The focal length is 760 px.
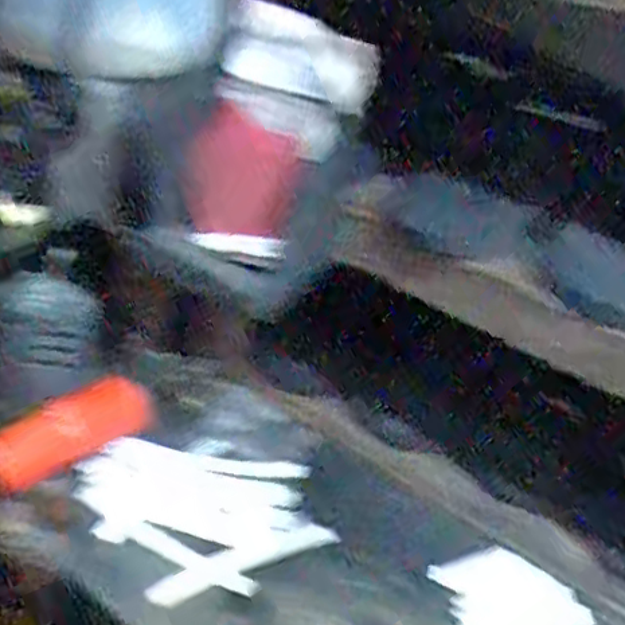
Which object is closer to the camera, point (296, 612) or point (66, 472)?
point (296, 612)

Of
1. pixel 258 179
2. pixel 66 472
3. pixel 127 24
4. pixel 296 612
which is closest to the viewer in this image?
pixel 127 24

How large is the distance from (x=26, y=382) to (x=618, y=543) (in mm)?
466

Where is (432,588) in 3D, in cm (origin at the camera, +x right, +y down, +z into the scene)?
(8.4, 19.3, 52.9)

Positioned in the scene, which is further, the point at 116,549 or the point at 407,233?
the point at 407,233

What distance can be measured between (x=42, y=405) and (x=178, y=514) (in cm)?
14.7

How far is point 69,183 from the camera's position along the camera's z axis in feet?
1.82

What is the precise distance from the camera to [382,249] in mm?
582

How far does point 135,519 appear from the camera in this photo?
0.53 metres

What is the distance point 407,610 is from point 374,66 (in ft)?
1.17

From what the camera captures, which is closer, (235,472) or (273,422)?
(235,472)

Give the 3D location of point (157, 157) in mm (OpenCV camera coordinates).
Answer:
(-115, -115, 565)

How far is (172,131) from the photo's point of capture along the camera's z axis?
54.5 cm

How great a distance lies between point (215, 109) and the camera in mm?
542

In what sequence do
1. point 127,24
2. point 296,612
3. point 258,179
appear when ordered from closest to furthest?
point 127,24 → point 296,612 → point 258,179

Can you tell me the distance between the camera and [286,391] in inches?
25.16

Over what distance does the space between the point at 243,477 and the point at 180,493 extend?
0.05 metres

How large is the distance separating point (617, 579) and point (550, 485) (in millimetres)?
77

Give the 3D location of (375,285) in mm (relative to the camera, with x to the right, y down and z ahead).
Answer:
(49, -21, 599)

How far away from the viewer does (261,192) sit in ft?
2.05

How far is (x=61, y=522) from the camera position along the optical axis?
53.0cm

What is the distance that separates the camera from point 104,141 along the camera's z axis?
1.713ft

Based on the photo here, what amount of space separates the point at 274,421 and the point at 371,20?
0.34 meters
